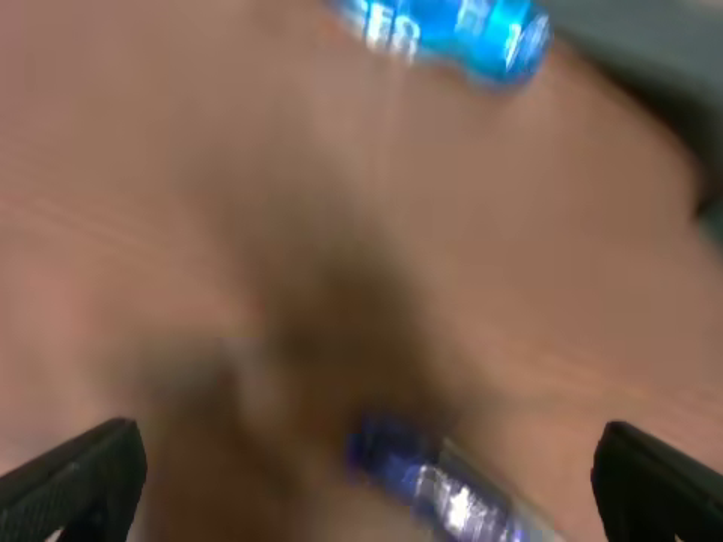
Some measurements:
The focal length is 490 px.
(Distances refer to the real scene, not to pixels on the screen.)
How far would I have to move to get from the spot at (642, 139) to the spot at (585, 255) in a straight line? 11.1 cm
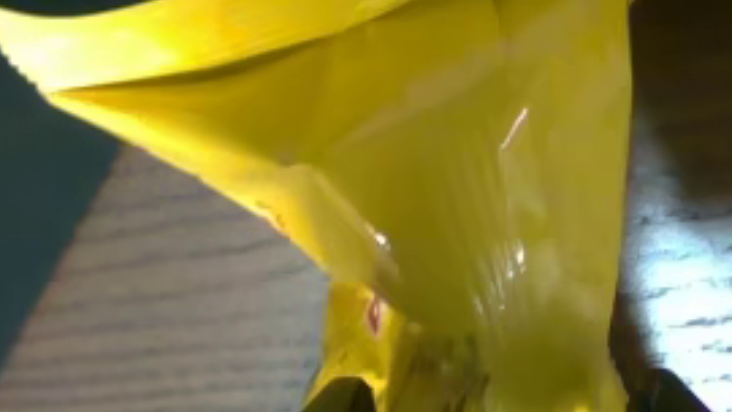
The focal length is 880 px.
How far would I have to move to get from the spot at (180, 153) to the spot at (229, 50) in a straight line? 1.1 cm
